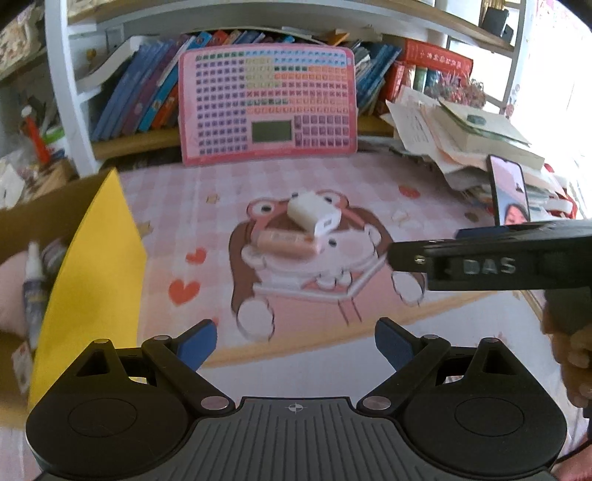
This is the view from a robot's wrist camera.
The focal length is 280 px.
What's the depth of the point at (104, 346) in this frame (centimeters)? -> 7.9 cm.
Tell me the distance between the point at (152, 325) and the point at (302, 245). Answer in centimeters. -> 17.3 cm.
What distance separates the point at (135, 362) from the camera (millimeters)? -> 82 mm.
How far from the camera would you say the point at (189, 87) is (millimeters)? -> 382 mm.
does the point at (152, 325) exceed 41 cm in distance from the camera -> No.
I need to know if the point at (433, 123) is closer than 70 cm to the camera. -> Yes.
